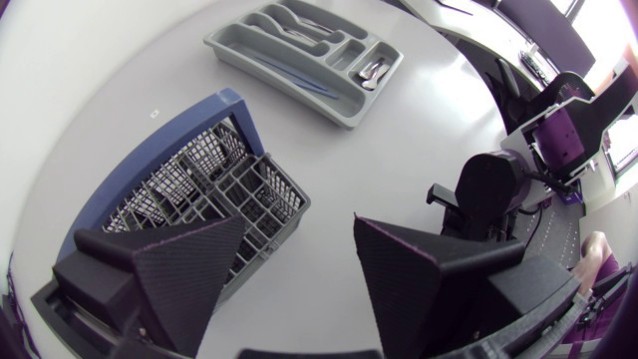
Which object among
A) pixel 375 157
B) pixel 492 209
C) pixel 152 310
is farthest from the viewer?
pixel 375 157

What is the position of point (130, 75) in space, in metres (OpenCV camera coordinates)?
(-0.448, -0.218, 0.401)

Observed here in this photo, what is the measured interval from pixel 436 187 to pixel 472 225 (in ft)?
0.226

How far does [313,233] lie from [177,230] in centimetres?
25.6

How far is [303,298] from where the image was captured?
0.260 m

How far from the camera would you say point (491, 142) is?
42.3 centimetres

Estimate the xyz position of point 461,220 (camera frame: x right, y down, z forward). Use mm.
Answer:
(194, 75, 236)

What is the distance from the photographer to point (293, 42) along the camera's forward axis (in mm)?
452

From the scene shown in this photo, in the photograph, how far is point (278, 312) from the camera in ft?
0.815

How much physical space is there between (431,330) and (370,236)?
0.156 ft

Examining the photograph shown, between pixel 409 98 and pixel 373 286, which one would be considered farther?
pixel 409 98

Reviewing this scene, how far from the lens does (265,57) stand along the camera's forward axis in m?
0.440

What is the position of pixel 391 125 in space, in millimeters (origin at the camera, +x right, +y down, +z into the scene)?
(152, -70, 398)

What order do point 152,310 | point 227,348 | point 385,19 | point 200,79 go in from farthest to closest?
point 385,19, point 200,79, point 227,348, point 152,310

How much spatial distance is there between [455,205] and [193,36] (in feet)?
2.180

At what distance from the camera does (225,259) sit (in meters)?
0.086

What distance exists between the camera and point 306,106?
394mm

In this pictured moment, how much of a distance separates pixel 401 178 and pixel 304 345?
0.974 ft

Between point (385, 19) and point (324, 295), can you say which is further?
point (385, 19)

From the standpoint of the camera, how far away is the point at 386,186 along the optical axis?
34.3cm

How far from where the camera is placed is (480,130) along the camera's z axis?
432 mm

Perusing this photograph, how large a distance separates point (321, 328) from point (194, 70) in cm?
52.5
